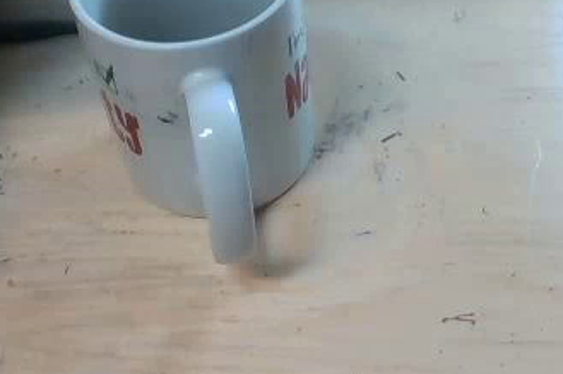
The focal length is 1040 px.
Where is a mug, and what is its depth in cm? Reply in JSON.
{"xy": [187, 55], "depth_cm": 35.8}
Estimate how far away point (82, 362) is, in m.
0.383
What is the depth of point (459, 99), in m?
0.467
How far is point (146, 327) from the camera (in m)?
0.392
